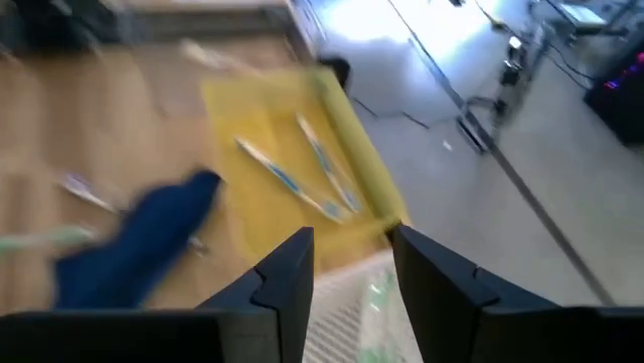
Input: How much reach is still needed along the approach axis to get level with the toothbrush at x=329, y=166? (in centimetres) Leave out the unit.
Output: 34.1
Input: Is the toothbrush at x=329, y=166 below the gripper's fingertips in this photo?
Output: no
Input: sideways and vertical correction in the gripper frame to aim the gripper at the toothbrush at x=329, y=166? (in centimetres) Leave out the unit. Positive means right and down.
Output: [-1.0, 8.7]
